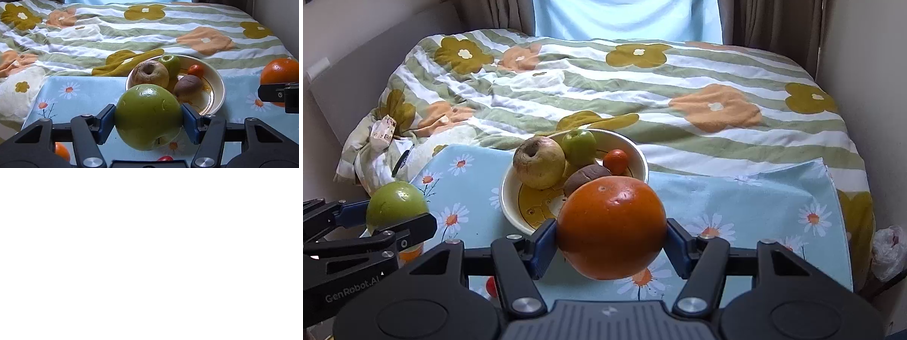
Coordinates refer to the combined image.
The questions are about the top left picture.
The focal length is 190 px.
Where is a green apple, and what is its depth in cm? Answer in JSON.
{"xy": [149, 116], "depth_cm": 12.0}
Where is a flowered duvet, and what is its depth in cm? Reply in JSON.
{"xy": [126, 31], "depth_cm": 102.2}
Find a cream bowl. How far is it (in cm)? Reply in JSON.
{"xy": [218, 87], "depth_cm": 37.6}
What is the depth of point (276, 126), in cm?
30.5
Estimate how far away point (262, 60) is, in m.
0.743
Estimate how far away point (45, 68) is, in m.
0.789
